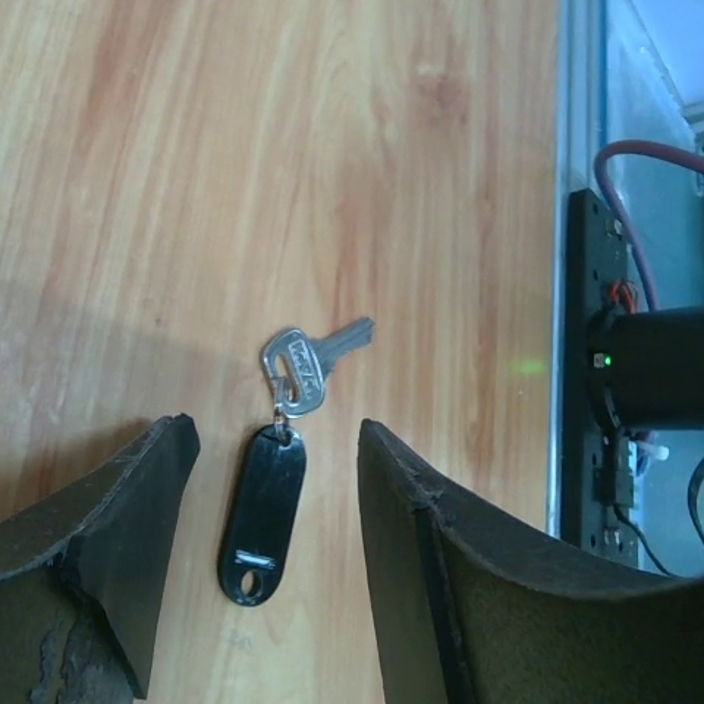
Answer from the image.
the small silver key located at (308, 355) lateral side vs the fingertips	right
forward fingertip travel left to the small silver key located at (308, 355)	39 mm
